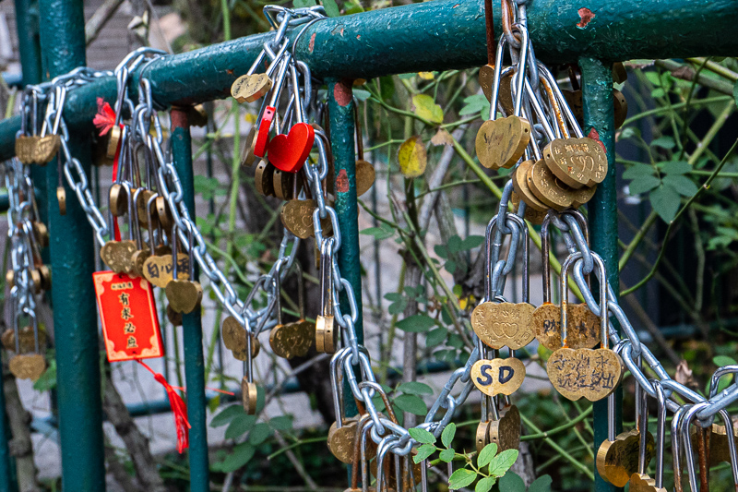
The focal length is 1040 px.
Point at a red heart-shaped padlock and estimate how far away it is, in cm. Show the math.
Location: (291, 148)
Endpoints: (275, 166), (311, 126)
Apparent size = √((311 − 275)² + (166 − 126)²) = 54 px
Actual size ≈ 3.3 cm
Distance from the camera = focal length × actual size ÷ apparent size = 1040 × 3.3 ÷ 54 = 63.6 cm
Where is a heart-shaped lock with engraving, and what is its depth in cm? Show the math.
Location: (504, 324)
Endpoints: (471, 319), (532, 328)
Apparent size = √((532 − 471)² + (328 − 319)²) = 62 px
Actual size ≈ 3.3 cm
Distance from the camera = focal length × actual size ÷ apparent size = 1040 × 3.3 ÷ 62 = 55.4 cm
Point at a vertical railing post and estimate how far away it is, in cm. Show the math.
Location: (601, 213)
Endpoints: (598, 62), (609, 490)
Apparent size = √((609 − 598)² + (490 − 62)²) = 428 px
Actual size ≈ 23.0 cm
Distance from the camera = focal length × actual size ÷ apparent size = 1040 × 23.0 ÷ 428 = 55.9 cm
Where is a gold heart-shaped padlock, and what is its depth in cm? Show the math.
Location: (585, 373)
Endpoints: (546, 370), (622, 376)
Apparent size = √((622 − 546)² + (376 − 370)²) = 76 px
Actual size ≈ 3.9 cm
Distance from the camera = focal length × actual size ÷ apparent size = 1040 × 3.9 ÷ 76 = 53.4 cm
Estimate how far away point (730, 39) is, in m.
0.50
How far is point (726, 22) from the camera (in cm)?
50.1
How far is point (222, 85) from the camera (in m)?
0.74
